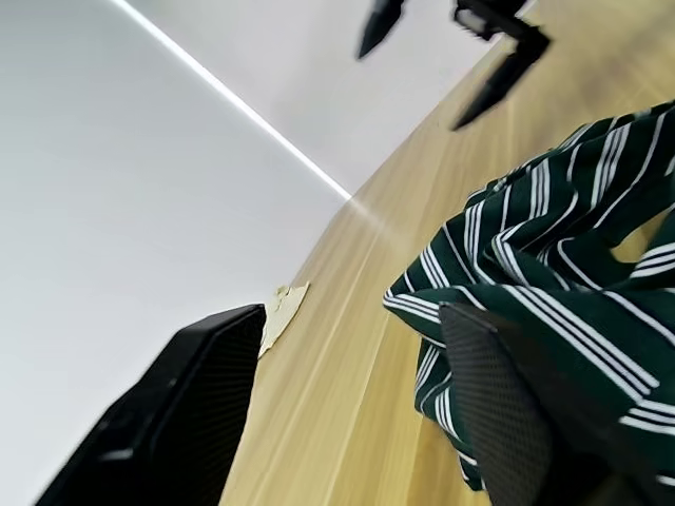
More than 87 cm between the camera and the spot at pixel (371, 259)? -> no
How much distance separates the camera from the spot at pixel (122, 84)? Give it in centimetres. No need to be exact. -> 78
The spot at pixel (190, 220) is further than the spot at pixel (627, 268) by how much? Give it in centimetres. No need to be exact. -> 61
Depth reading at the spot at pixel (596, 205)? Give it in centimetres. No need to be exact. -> 18
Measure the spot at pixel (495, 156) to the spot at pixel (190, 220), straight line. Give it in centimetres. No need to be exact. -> 68
